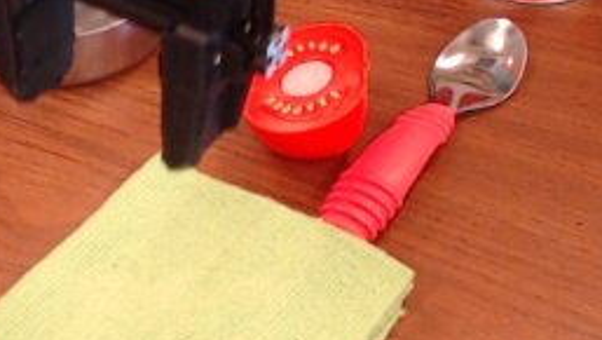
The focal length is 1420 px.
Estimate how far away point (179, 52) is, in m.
0.357
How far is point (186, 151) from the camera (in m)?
0.380
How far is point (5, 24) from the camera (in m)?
0.388
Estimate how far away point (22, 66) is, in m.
0.401
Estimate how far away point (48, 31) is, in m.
0.405
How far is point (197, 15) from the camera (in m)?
0.354
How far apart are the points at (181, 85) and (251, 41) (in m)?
0.023
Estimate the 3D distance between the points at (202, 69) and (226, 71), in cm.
0.9
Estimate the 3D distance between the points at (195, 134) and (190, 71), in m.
0.021
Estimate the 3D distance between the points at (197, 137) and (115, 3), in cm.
4.1
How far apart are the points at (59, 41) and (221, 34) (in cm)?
7.8
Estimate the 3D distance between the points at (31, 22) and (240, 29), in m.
0.071
